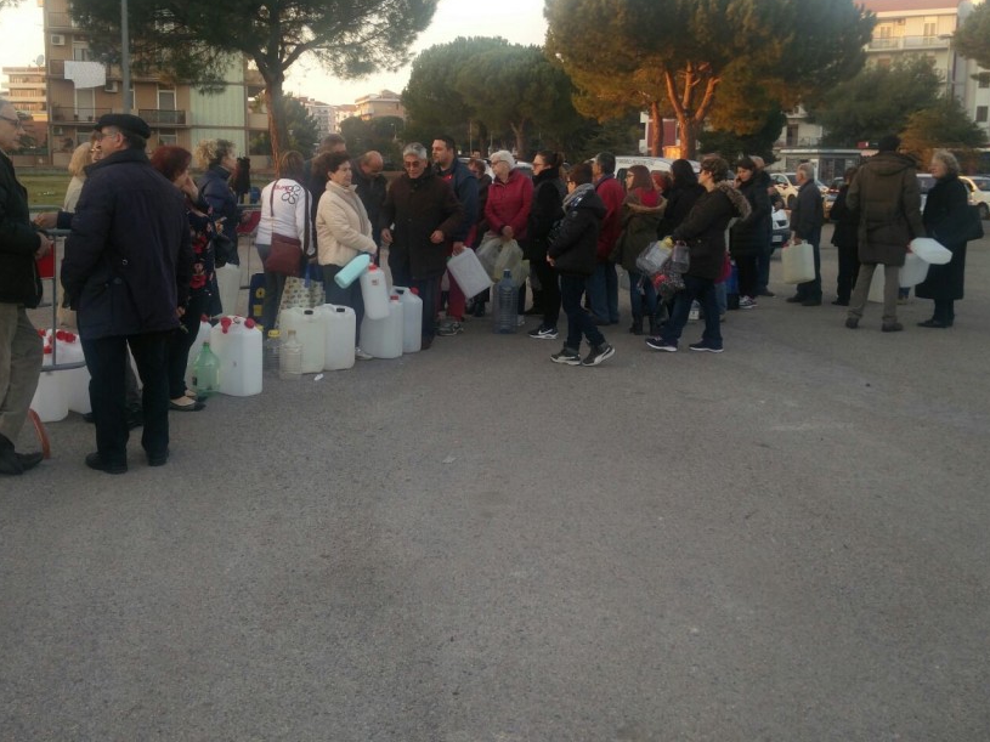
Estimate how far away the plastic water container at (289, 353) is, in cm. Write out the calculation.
Edges: (289, 334), (291, 377)
Physical size ≈ 34.0 cm
Size in pixels = √((291 − 289)² + (377 − 334)²) = 43 px
Focal length ≈ 1020 px
Distance = focal length × physical size ÷ size in pixels = 1020 × 34.0 ÷ 43 = 806.5 cm
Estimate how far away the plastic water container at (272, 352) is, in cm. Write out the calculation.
Edges: (271, 329), (271, 371)
Physical size ≈ 35.8 cm
Size in pixels = 371 − 329 = 42 px
Distance = focal length × physical size ÷ size in pixels = 1020 × 35.8 ÷ 42 = 869.4 cm
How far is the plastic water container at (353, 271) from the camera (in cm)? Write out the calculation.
Edges: (336, 284), (370, 256)
Physical size ≈ 36.2 cm
Size in pixels = √((370 − 336)² + (284 − 256)²) = 44 px
Distance = focal length × physical size ÷ size in pixels = 1020 × 36.2 ÷ 44 = 839.2 cm
